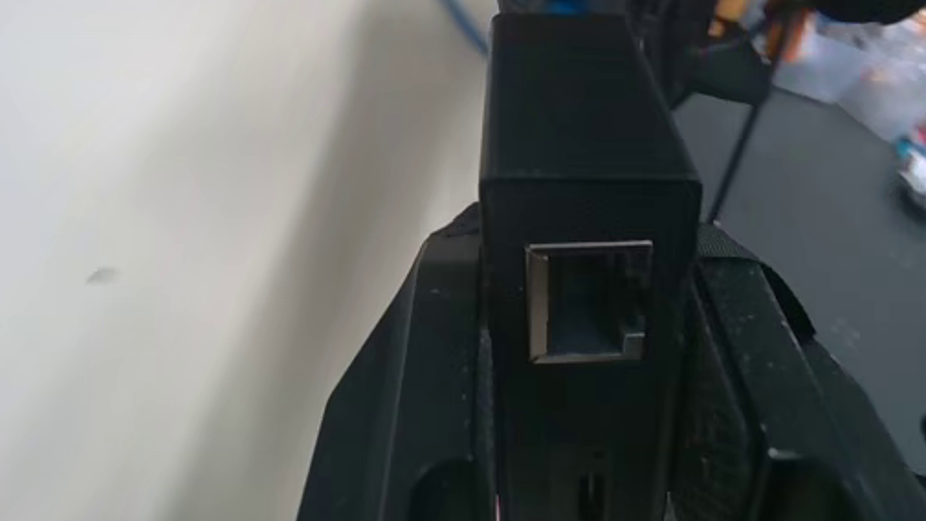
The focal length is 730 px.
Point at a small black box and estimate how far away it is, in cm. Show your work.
Pixel: (582, 279)
Edges: (485, 295), (683, 295)
Span in pixels = 683 − 485 = 198 px
Actual span ≈ 1.9 cm
Distance from the camera = focal length × actual span / span in pixels = 730 × 1.9 / 198 = 7.0 cm
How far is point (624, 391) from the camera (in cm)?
7.4
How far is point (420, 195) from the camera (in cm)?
25.9
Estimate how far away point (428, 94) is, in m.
0.30
